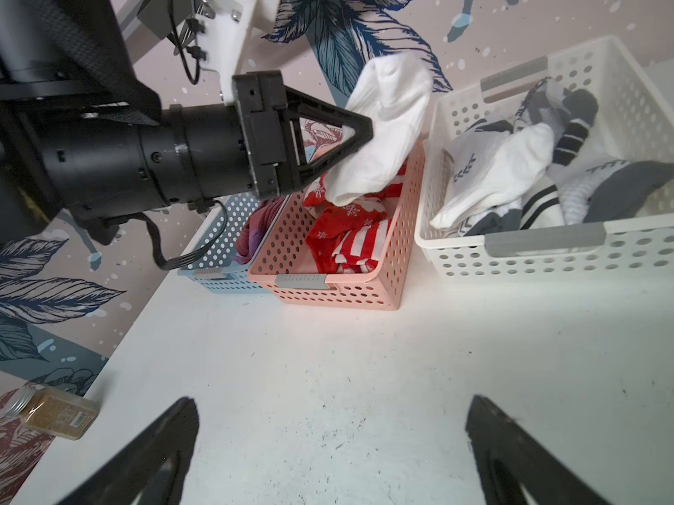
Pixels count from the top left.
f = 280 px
Q: How far apart sideways are the gripper tips and the white basket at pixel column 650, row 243, and in what direction? Roughly is fine.
A: right by 0.24 metres
Q: sideways and vertical correction to aim the gripper at the plain white sock at pixel column 389, row 97? Roughly is fine.
A: right by 0.04 metres, up by 0.09 metres
Q: What's the distance to the plain white sock at pixel column 389, row 97 from the camera position? Roughly is fine.
A: about 0.20 metres
